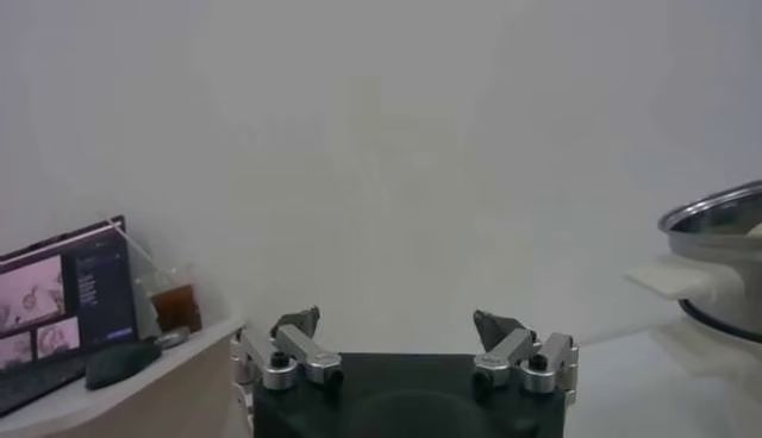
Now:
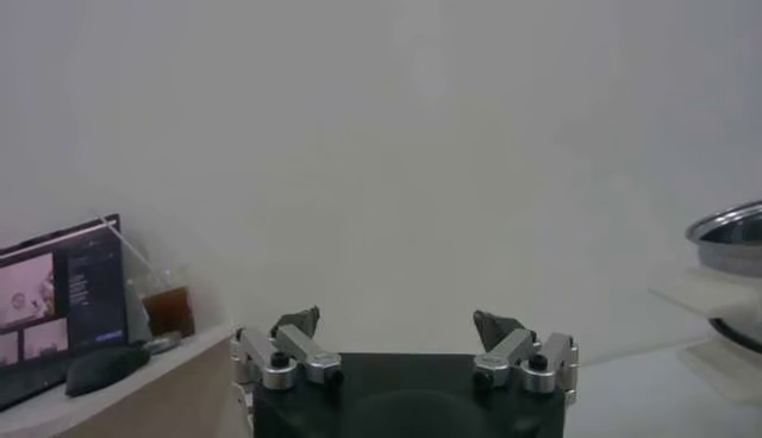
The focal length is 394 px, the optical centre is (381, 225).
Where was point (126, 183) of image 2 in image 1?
[130, 185]
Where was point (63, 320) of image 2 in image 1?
[74, 319]
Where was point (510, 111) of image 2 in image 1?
[499, 107]
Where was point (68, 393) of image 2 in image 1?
[88, 386]
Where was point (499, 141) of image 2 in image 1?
[489, 136]
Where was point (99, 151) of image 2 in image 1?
[102, 155]
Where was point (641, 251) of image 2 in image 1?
[625, 239]
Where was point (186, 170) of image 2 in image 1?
[188, 171]
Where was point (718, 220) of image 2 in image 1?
[688, 210]
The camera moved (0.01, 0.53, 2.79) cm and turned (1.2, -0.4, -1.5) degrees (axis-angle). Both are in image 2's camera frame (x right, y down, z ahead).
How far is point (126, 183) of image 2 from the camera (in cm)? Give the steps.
Same point in image 1: (130, 185)
Lens distortion: small
Without the rotation = (130, 185) rotated by (-1.2, 0.4, 1.5) degrees = (135, 187)
Parallax in x = 135 - 126 = 9 px, too small to triangulate
Estimated depth: about 77.5 cm
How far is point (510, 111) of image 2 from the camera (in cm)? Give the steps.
Same point in image 1: (499, 107)
Lens distortion: small
Without the rotation = (499, 107) rotated by (-1.2, 0.4, 1.5) degrees = (504, 119)
Parallax in y = 119 - 111 = 8 px, too small to triangulate
Estimated depth: about 62.1 cm
